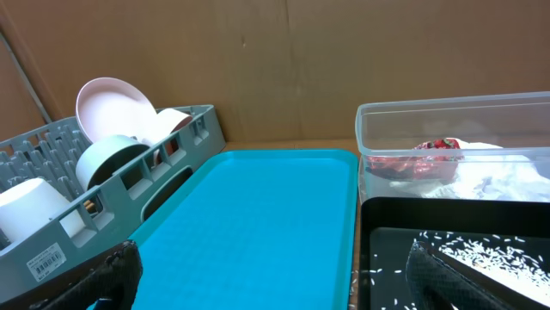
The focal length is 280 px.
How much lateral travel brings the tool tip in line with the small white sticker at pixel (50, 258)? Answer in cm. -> 23.9 centimeters left
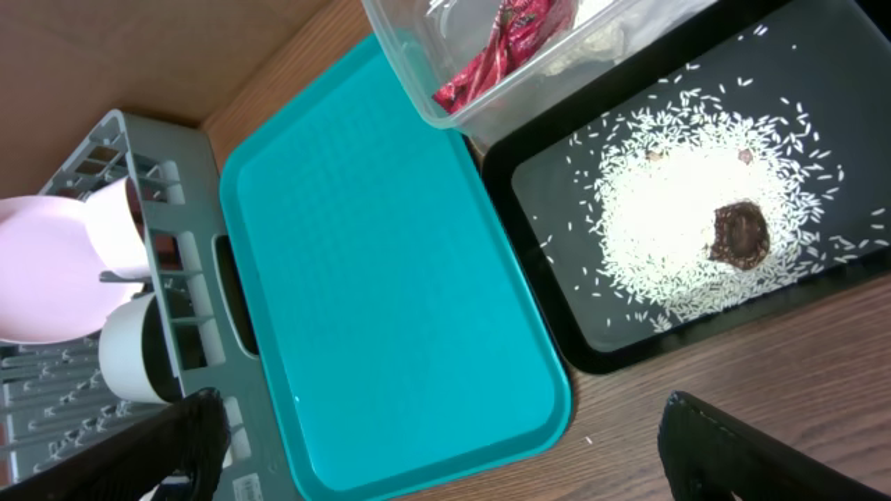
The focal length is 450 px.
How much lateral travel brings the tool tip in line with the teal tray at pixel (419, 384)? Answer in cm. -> 2.1 centimeters left
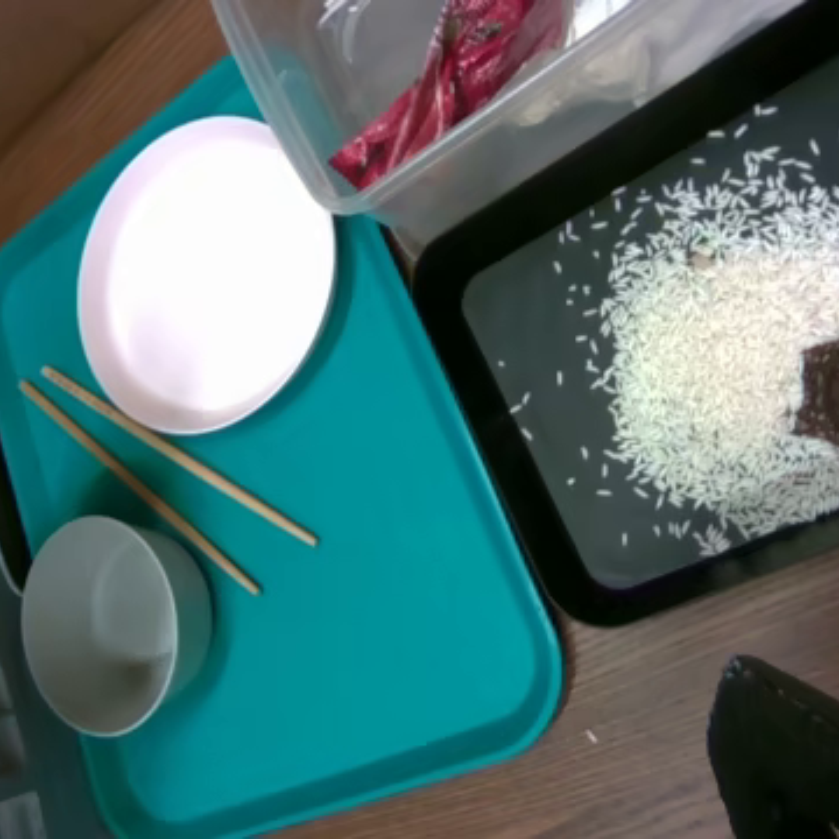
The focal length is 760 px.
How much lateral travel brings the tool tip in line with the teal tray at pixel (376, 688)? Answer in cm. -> 1.4 centimeters right
